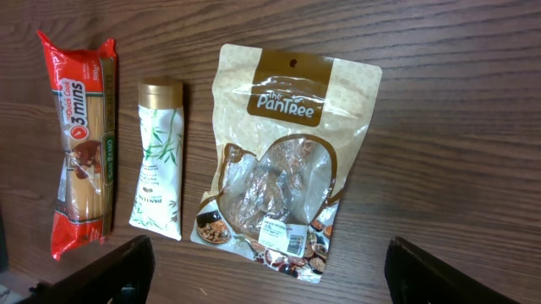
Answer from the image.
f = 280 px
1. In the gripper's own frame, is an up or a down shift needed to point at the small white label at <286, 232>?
down
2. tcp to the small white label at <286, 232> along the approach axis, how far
15.0 cm
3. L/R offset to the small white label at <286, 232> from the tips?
right: 1.8 cm
